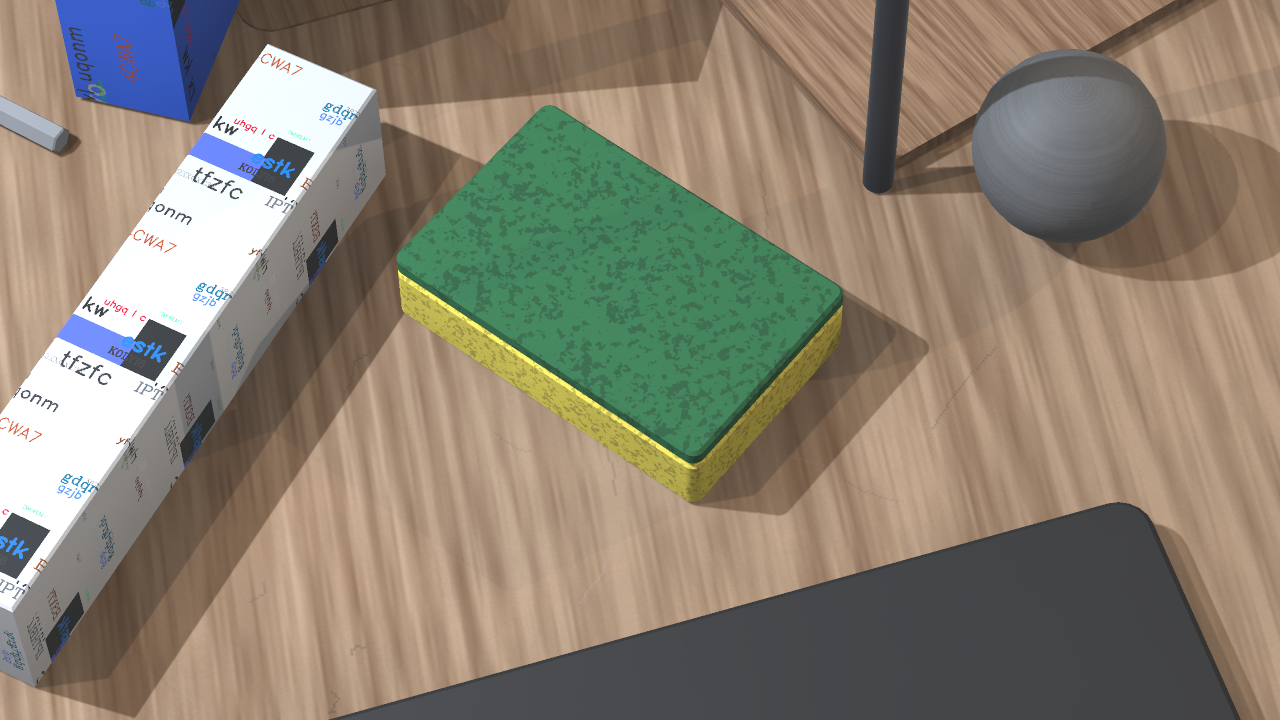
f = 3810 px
**Question:** What's the range from the camera to the box at <172, 338>? Roughly is fine. Answer in a sentence.
**Answer:** The scene depth at the box at <172, 338> is 42in.

**Question:** In this picture, how far from the camera is the surface at <892, 537>? Roughly is fine. Answer in a sentence.
**Answer:** Relative to the camera, the surface at <892, 537> sits at a depth of 42in.

**Question:** The sponge at <620, 301> to the ball at <1069, 145>, how far? Roughly is fine. Answer in a sentence.
**Answer:** The sponge at <620, 301> and the ball at <1069, 145> sit about 5in from each other.

**Question:** Can you tell how far the surface at <765, 128> is from the camera? Roughly is fine. Answer in a sentence.
**Answer:** The surface at <765, 128> is at a depth of 46in.

**Question:** Could you estimate how far the sponge at <620, 301> is from the camera? Roughly is fine. Answer in a sentence.
**Answer:** The sponge at <620, 301> appears at a camera distance of 43in.

**Question:** How far away from the viewer does the ball at <1069, 145> sit? Roughly is fine. Answer in a sentence.
**Answer:** Seen from the camera, the ball at <1069, 145> lies at a depth of 43in.

**Question:** Camera distance of the surface at <58, 530>? Roughly is fine. Answer in a sentence.
**Answer:** The surface at <58, 530> has a depth from the camera of 41in.

